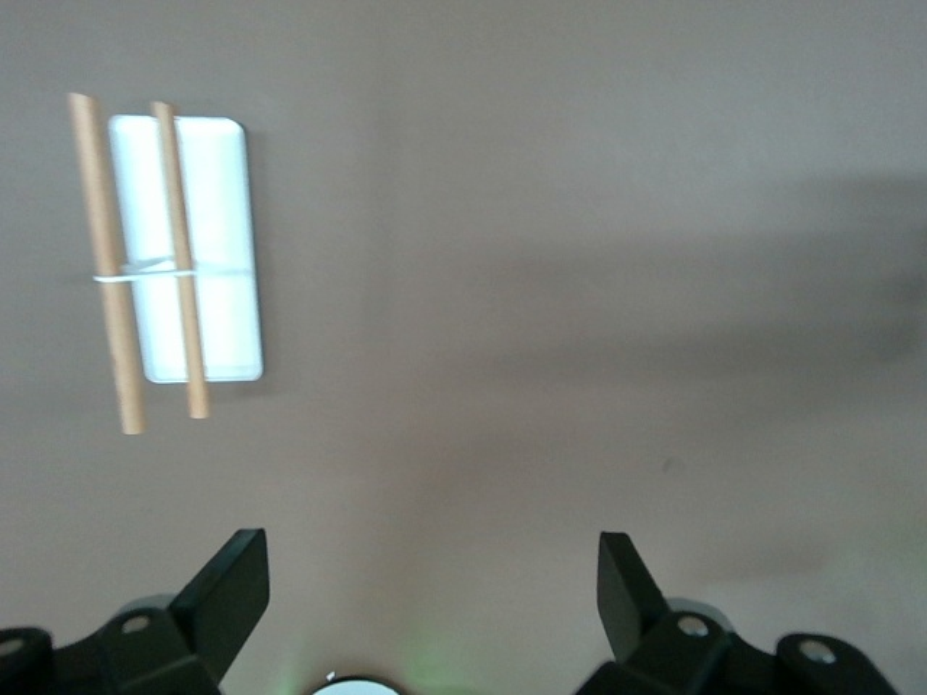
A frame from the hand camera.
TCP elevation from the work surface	419 mm
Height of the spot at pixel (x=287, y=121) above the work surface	0 mm
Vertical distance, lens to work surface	563 mm
